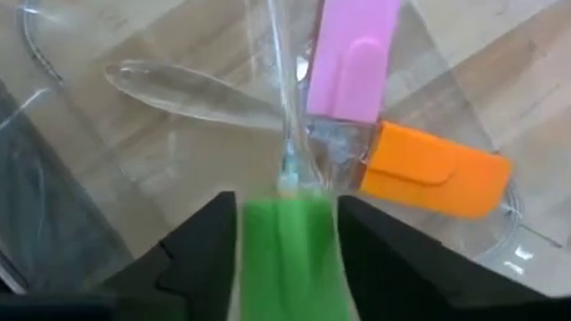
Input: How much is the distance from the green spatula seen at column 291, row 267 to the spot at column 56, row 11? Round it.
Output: Around 14 centimeters.
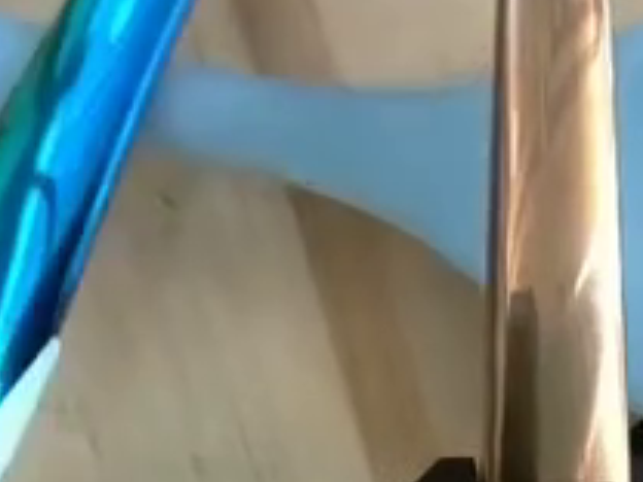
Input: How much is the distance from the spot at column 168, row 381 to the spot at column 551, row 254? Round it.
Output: Around 7 centimeters.
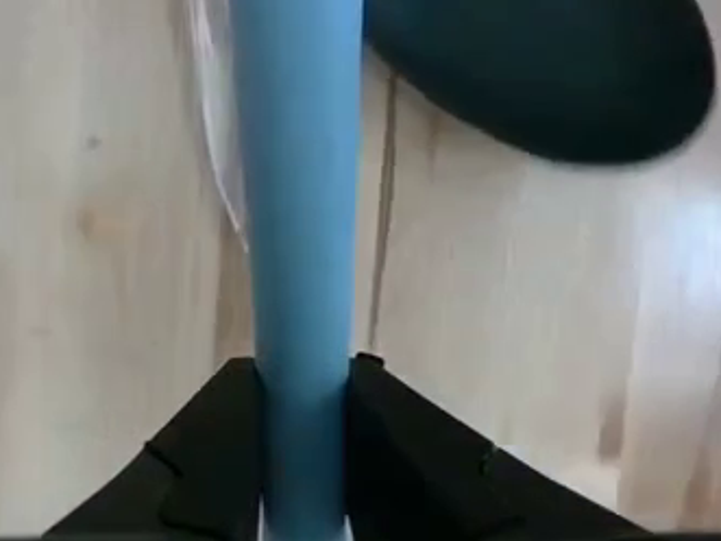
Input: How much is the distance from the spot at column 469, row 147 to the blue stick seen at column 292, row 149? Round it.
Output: Around 14 centimeters.
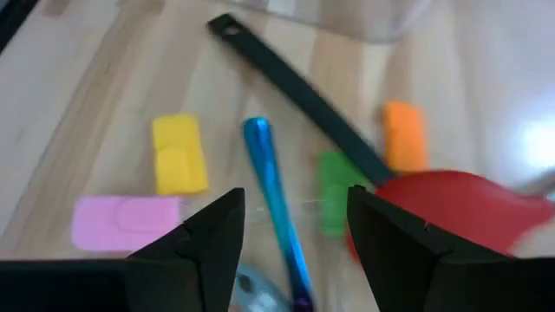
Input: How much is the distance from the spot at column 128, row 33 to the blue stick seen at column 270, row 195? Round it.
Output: Around 17 centimeters.
